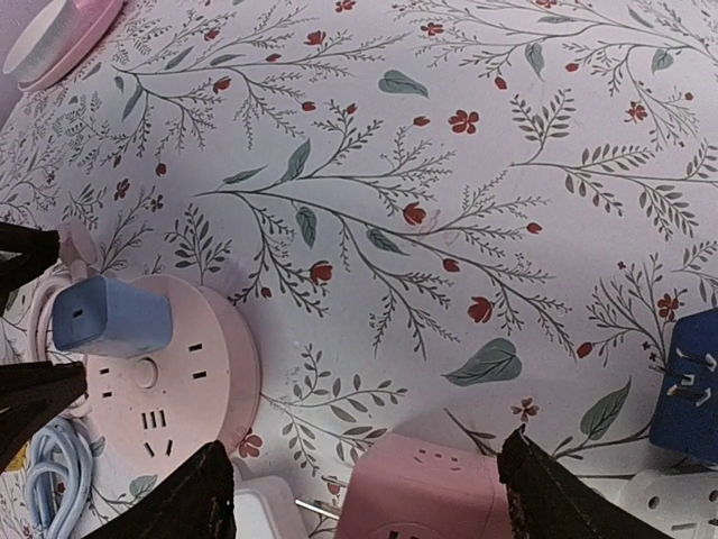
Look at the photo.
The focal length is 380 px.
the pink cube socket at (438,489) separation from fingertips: 2.5 centimetres
